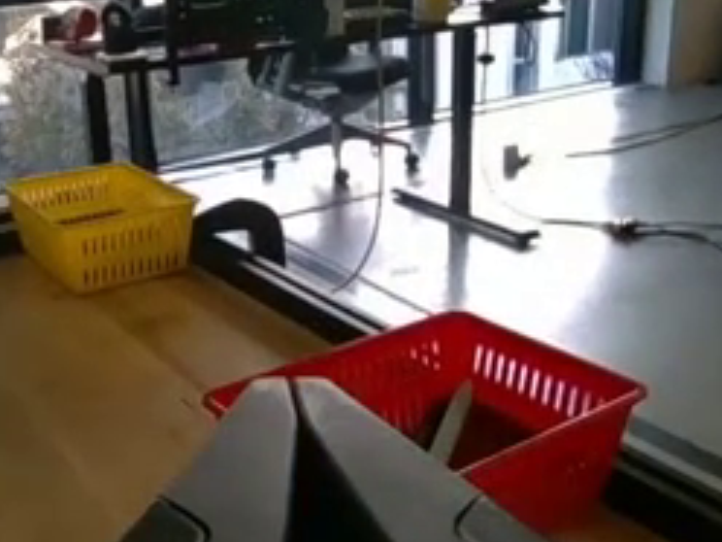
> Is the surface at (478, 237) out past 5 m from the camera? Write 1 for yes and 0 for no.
0
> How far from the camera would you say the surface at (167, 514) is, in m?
0.07 m.
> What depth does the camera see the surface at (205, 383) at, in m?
0.53 m.
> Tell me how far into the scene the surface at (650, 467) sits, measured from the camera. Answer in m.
0.43 m.
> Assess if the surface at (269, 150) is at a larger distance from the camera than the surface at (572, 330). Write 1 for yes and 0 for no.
1
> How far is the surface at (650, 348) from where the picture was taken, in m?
2.53 m.
